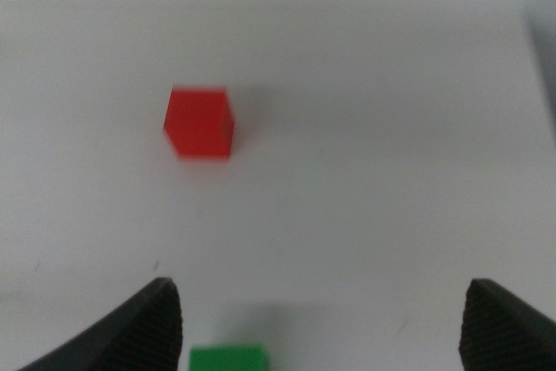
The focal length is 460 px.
Q: Let's figure out how wide the red cube is. In cm, please.
A: around 6.4 cm
Q: Between the green block at pixel (238, 357) and the red cube at pixel (199, 124), how far is it, in cm?
A: around 20.4 cm
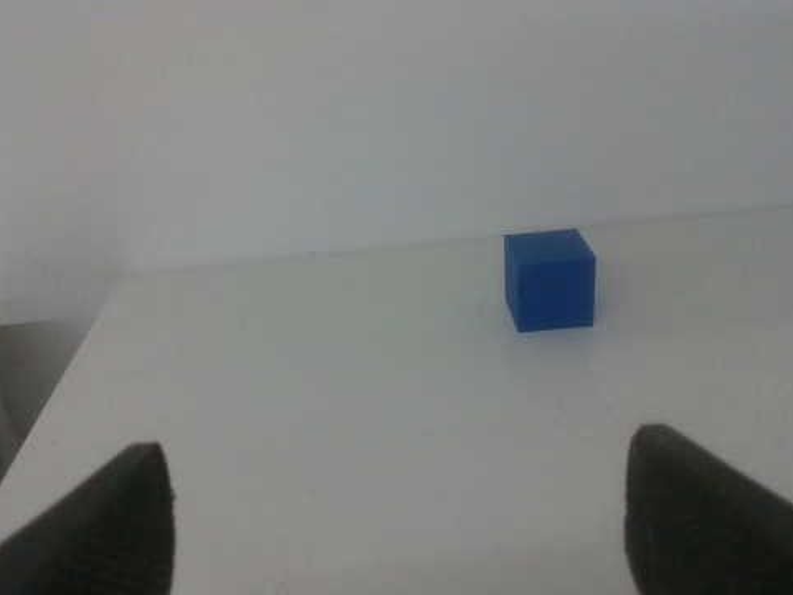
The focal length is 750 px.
Q: Let's figure out how wide the blue cube is. In cm, please.
A: around 5.6 cm
